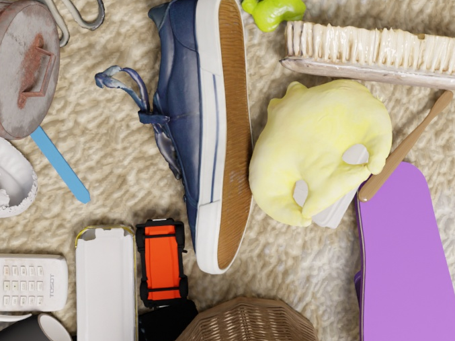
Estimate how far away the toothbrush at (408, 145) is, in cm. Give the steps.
Edge pixels: (452, 93), (359, 200)
Real size parallel to the image plane ≈ 15.9 cm
Size in pixels = √((452 − 359)² + (200 − 93)²) = 142 px
Focal length ≈ 620 px
Depth = focal length × real size ÷ size in pixels = 620 × 15.9 ÷ 142 = 69.4 cm
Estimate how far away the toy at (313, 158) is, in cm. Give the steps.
Edge pixels: (296, 81), (296, 226)
Real size parallel to the image plane ≈ 15.1 cm
Size in pixels = 226 − 81 = 145 px
Depth = focal length × real size ÷ size in pixels = 620 × 15.1 ÷ 145 = 64.6 cm
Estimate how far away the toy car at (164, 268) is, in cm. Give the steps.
Edge pixels: (159, 219), (165, 305)
Real size parallel to the image plane ≈ 9.5 cm
Size in pixels = √((165 − 159)² + (305 − 219)²) = 86 px
Depth = focal length × real size ÷ size in pixels = 620 × 9.5 ÷ 86 = 68.5 cm
